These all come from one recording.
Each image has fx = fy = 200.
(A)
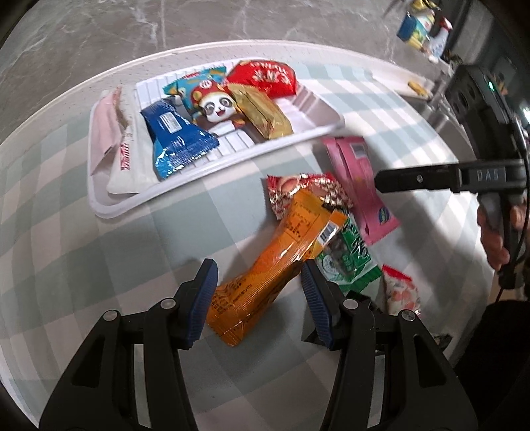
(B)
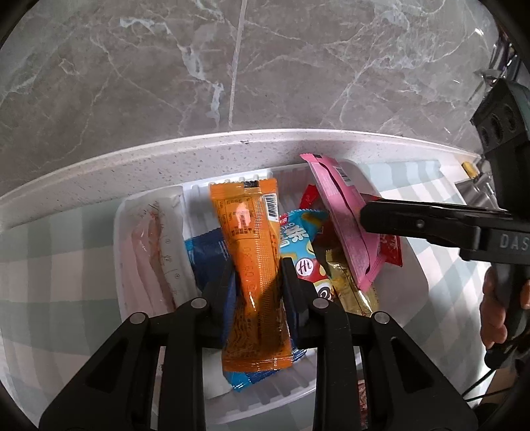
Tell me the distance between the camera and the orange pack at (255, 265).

0.104m

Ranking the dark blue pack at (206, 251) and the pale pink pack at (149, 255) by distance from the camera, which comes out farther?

the dark blue pack

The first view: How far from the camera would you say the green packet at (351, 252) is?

0.150m

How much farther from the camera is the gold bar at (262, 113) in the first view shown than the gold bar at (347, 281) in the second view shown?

0.044m

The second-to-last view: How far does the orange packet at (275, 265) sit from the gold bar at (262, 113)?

0.148m

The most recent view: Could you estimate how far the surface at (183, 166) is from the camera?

0.183m

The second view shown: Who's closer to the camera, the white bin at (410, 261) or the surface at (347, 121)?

the white bin at (410, 261)

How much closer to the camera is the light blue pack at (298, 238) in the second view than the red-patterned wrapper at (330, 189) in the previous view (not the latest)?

0.036m

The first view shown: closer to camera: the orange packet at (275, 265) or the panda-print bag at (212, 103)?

the orange packet

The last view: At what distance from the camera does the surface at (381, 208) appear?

0.103m

